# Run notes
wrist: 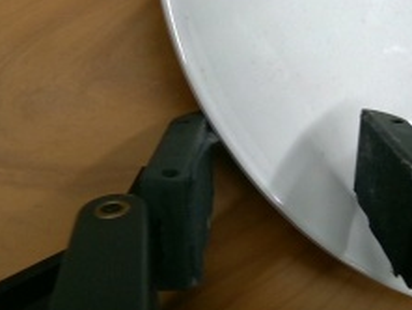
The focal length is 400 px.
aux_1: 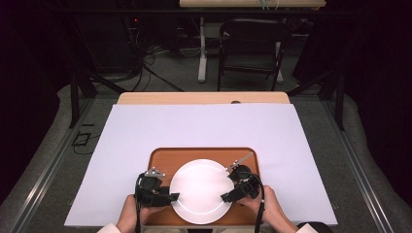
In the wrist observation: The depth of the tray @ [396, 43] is 12 cm.
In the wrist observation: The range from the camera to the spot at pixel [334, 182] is 10 cm.
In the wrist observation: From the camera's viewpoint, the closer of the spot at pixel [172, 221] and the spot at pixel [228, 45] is the spot at pixel [172, 221].
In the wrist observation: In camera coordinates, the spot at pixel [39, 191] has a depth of 10 cm.
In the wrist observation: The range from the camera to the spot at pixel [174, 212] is 7 cm.
